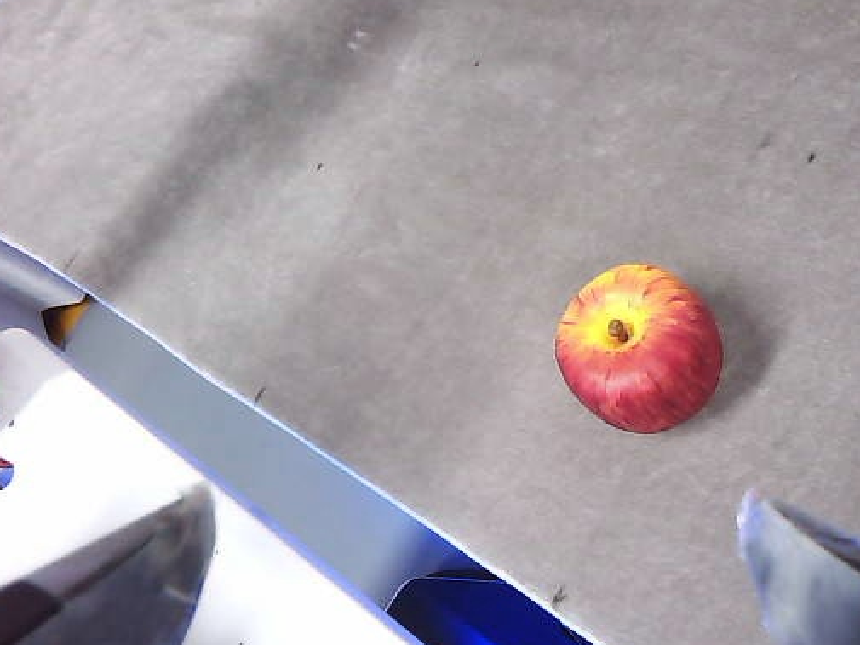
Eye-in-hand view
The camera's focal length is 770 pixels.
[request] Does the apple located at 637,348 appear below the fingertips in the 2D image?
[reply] No.
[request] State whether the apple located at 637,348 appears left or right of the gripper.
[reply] Should be right.
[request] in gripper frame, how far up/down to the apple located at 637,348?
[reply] Move the gripper 3.6 centimeters down.
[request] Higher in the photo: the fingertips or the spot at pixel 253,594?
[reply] In the photo, the fingertips appear higher than the spot at pixel 253,594.
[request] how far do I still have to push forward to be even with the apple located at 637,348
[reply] 18.1 centimeters in the pointing direction.
